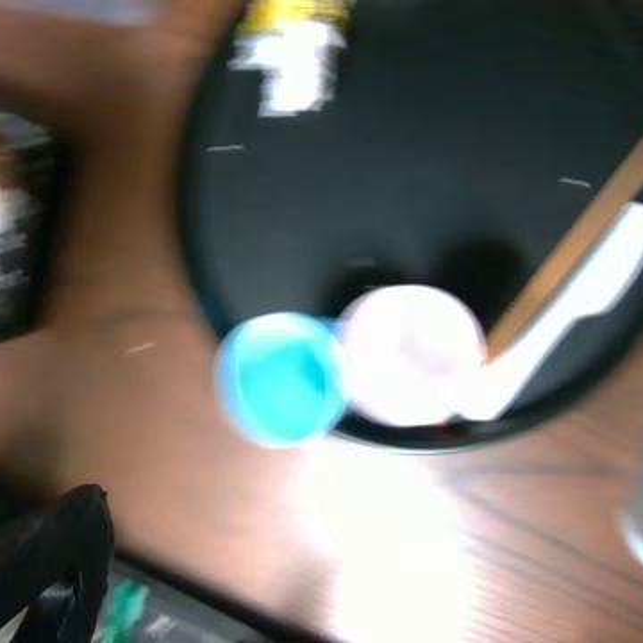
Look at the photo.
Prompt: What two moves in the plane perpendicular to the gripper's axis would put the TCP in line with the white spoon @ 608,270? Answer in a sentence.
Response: Aligning the claw with the white spoon @ 608,270 in the tool frame takes 13.3 cm right and 5.3 cm down.

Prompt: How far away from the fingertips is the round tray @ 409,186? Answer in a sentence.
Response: Measured from the fingertips, the round tray @ 409,186 is 32.9 cm away.

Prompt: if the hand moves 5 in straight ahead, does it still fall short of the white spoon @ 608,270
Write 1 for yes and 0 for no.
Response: 1

